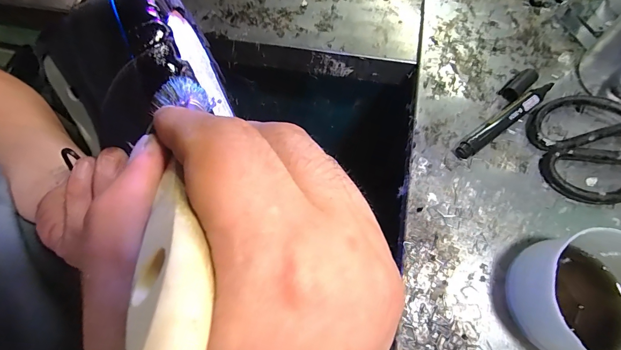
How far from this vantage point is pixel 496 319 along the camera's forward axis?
0.26 m

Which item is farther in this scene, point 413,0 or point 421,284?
point 413,0

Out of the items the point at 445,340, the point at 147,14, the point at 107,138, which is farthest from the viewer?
the point at 445,340

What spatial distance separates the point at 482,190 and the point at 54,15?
1.796 feet

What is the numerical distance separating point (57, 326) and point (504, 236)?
0.39 metres

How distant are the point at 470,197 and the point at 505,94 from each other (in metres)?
0.12

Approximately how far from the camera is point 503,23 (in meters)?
0.37

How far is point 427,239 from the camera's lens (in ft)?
0.93

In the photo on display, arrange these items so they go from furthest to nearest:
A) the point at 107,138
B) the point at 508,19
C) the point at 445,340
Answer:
the point at 508,19 → the point at 445,340 → the point at 107,138

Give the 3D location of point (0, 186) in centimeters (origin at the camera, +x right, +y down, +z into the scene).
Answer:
(-24.1, 0.9, 24.9)

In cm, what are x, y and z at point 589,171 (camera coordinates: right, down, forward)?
(26.2, -0.3, 30.0)

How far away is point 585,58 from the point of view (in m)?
0.34

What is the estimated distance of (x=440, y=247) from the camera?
0.28 meters

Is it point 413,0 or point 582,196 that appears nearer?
point 582,196

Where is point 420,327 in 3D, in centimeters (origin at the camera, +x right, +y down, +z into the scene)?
(8.8, 12.2, 25.7)

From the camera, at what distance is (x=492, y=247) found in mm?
280

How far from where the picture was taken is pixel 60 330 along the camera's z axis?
0.875ft

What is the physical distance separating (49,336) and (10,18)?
42.8 cm

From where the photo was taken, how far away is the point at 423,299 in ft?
0.87

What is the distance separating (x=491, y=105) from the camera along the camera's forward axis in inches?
12.87

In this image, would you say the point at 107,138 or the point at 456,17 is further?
the point at 456,17

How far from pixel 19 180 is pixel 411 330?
335 millimetres

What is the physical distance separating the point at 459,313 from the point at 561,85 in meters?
0.26
